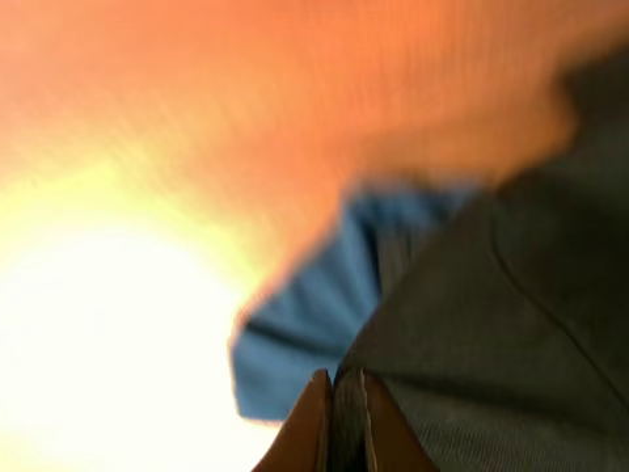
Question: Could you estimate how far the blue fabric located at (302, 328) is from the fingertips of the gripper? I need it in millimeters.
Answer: Right now, the blue fabric located at (302, 328) is 211 millimeters from the gripper tips.

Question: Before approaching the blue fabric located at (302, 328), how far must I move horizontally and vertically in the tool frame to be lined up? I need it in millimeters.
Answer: To line the gripper up with the blue fabric located at (302, 328) in its own frame, it should move 37 millimeters left and 114 millimeters down.

